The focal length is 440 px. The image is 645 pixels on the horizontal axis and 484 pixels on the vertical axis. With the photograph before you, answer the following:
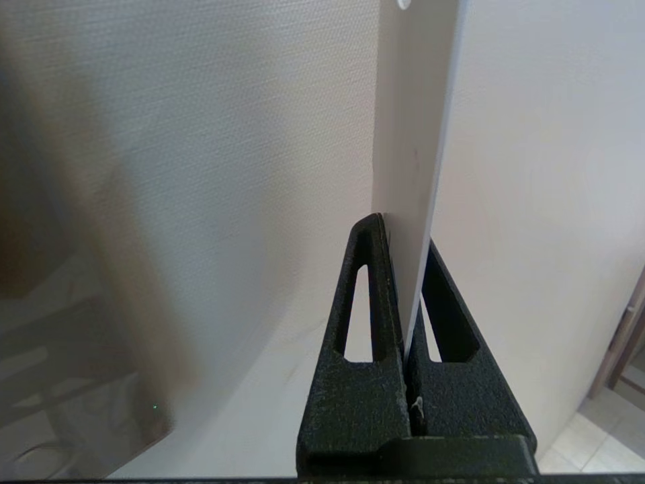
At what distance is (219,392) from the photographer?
0.207 metres

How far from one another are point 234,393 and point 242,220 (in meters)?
0.091

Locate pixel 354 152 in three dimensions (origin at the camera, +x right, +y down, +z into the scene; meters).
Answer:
(0.015, -0.041, 0.202)

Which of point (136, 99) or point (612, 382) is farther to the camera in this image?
point (612, 382)

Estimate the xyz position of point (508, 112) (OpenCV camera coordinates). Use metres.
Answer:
(0.120, -0.084, 0.277)

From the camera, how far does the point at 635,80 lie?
383 mm

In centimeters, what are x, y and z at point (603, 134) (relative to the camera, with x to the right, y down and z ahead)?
(25.8, -9.9, 38.6)

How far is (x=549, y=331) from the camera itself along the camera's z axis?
527 millimetres

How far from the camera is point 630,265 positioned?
67.9 centimetres

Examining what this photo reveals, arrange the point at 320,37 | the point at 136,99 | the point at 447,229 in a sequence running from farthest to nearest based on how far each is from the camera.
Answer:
the point at 447,229 → the point at 320,37 → the point at 136,99

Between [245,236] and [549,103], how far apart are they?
0.249 m

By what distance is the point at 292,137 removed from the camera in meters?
0.178

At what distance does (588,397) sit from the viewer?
3.134 ft

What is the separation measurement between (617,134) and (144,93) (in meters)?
0.439

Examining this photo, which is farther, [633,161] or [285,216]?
[633,161]

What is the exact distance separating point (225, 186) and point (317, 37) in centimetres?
6.8

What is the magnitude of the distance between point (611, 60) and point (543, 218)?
135 millimetres

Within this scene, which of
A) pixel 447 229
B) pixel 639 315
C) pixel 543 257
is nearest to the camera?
pixel 447 229

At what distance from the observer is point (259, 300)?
19.8cm

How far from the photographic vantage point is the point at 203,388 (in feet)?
0.656

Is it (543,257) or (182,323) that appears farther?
(543,257)

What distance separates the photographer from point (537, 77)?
282mm

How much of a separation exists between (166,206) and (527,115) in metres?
0.250
